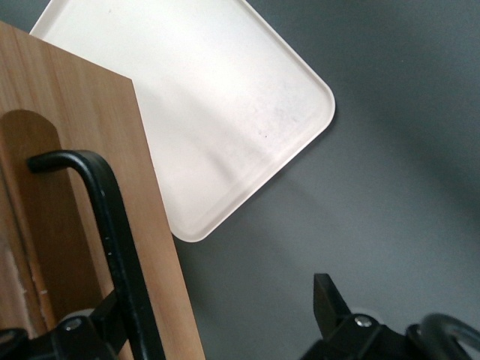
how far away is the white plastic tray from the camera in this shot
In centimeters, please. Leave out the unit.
36.1
